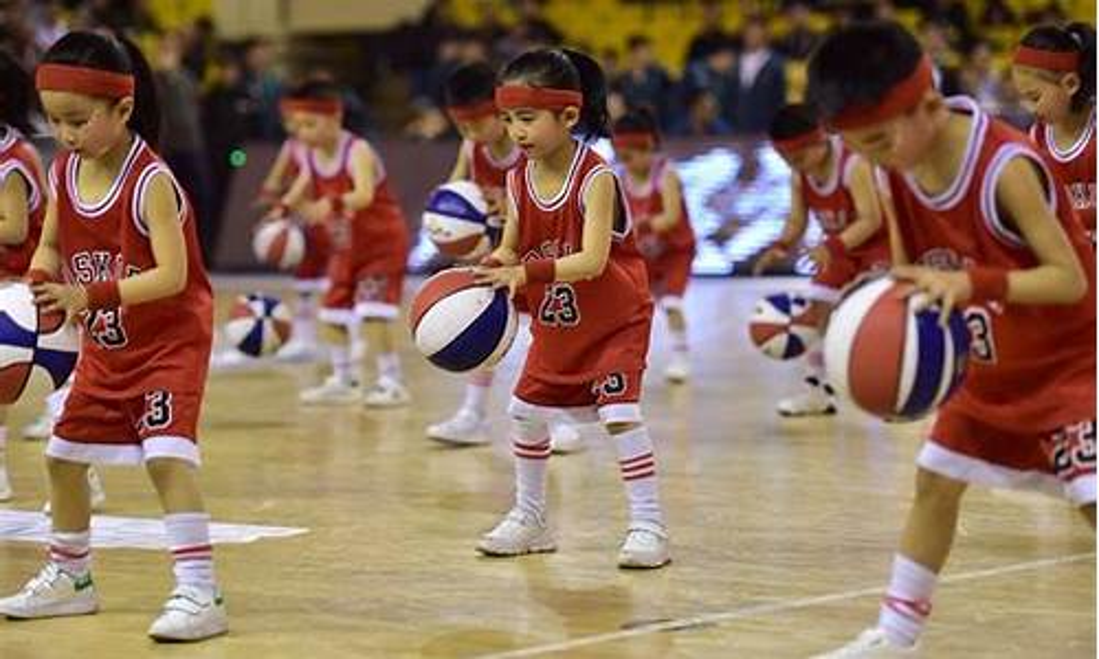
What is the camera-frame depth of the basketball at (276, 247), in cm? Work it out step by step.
Opposite edges: (252, 244), (306, 244)
Actual span parallel to the image plane ≈ 29.1 cm
Span in pixels = 306 − 252 = 54 px
Focal length ≈ 2340 px
Distance = focal length × actual span ÷ span in pixels = 2340 × 29.1 ÷ 54 = 1261.0 cm
